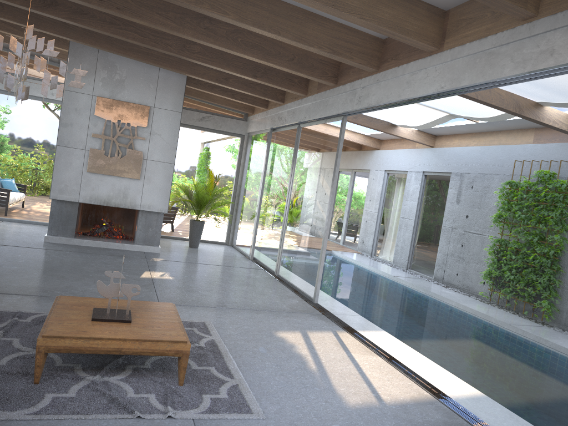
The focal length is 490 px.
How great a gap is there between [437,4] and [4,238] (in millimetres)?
7652

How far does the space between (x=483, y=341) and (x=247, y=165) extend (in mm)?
6655

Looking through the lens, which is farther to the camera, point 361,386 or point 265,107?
point 265,107

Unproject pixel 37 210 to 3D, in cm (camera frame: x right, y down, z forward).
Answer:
(-528, -5, 1053)

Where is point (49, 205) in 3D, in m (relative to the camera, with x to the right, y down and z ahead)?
(-5.05, -0.16, 10.59)

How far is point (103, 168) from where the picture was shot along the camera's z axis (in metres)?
8.82

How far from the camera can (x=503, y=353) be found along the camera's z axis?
6248 millimetres

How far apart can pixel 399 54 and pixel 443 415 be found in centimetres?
370

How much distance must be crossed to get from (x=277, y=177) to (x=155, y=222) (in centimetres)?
248

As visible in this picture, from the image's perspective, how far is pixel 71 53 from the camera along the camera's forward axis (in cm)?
850

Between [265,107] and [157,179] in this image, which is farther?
[265,107]

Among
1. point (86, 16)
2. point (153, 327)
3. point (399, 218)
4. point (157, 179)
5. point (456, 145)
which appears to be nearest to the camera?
point (153, 327)

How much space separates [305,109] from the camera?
26.6 feet

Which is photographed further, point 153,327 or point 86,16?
point 86,16

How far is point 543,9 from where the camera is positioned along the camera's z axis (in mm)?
3595

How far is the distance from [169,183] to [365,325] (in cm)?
478

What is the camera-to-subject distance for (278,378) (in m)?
4.17

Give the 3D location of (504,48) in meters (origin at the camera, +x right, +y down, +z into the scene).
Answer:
(1.77, -1.32, 3.95)

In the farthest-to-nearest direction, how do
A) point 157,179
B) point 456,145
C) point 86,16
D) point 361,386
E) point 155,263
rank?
point 456,145, point 157,179, point 155,263, point 86,16, point 361,386

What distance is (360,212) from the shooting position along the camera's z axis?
15.0 metres

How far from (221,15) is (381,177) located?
373 inches

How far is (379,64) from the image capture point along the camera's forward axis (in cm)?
585

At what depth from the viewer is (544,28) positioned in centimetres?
356
